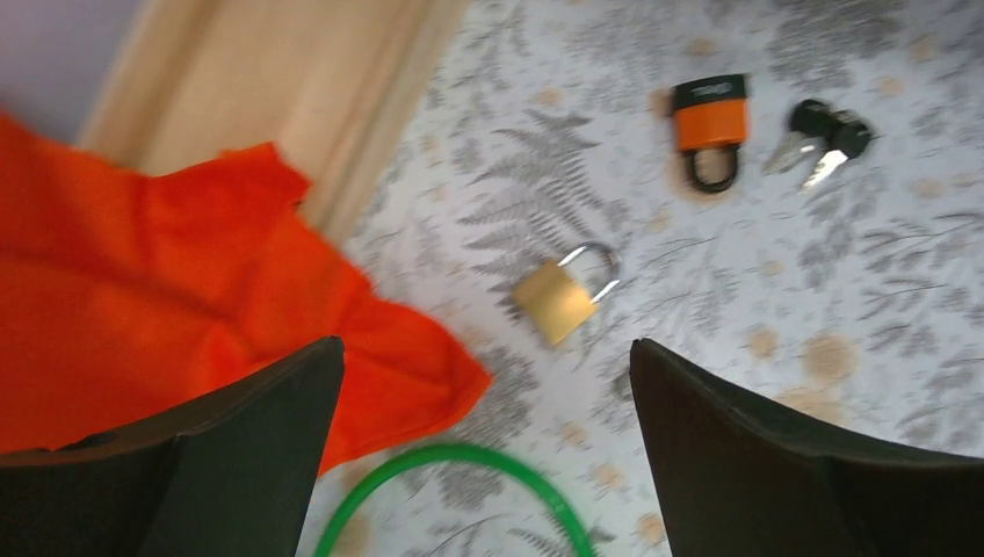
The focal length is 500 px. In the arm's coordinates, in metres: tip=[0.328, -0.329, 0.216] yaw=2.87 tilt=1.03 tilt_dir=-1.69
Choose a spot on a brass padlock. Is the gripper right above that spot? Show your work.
Brass padlock: at (551, 296)
Going straight down, the gripper lands at: (563, 351)
Gap right in the picture ≈ -0.005 m
Gap up in the picture ≈ 0.036 m
Picture right, in the arm's axes = (cos(yaw), sin(yaw)) = (cos(2.87), sin(2.87)) = (-0.963, 0.268)
Picture up, in the arm's axes = (-sin(yaw), cos(yaw)) = (-0.268, -0.963)
Move = gap right × picture right + gap up × picture up = -0.005 × (-0.963, 0.268) + 0.036 × (-0.268, -0.963) = (-0.005, -0.036) m
Goal = tip + move = (0.328, -0.329) + (-0.005, -0.036) = (0.323, -0.365) m
Distance to move = √((-0.005)² + (-0.036)²) = 0.036 m
Lined up (within 0.02 m)? 0.036 ≥ 0.02, so no
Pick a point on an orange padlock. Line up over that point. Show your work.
Orange padlock: at (708, 99)
Going straight down, the gripper lands at: (563, 351)
Gap right in the picture ≈ 0.097 m
Gap up in the picture ≈ 0.158 m
Picture right, in the arm's axes = (cos(yaw), sin(yaw)) = (cos(2.87), sin(2.87)) = (-0.963, 0.268)
Picture up, in the arm's axes = (-sin(yaw), cos(yaw)) = (-0.268, -0.963)
Move = gap right × picture right + gap up × picture up = 0.097 × (-0.963, 0.268) + 0.158 × (-0.268, -0.963) = (-0.136, -0.126) m
Goal = tip + move = (0.328, -0.329) + (-0.136, -0.126) = (0.192, -0.455) m
Distance to move = √((-0.136)² + (-0.126)²) = 0.185 m
Lined up before moving (within 0.02 m)? 0.185 ≥ 0.02, so no
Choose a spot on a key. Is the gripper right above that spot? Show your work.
Key: at (811, 118)
Going straight down, the gripper lands at: (563, 351)
Gap right in the picture ≈ 0.161 m
Gap up in the picture ≈ 0.146 m
Picture right, in the arm's axes = (cos(yaw), sin(yaw)) = (cos(2.87), sin(2.87)) = (-0.963, 0.268)
Picture up, in the arm's axes = (-sin(yaw), cos(yaw)) = (-0.268, -0.963)
Move = gap right × picture right + gap up × picture up = 0.161 × (-0.963, 0.268) + 0.146 × (-0.268, -0.963) = (-0.194, -0.097) m
Goal = tip + move = (0.328, -0.329) + (-0.194, -0.097) = (0.134, -0.426) m
Distance to move = √((-0.194)² + (-0.097)²) = 0.217 m
Lined up (within 0.02 m)? 0.217 ≥ 0.02, so no
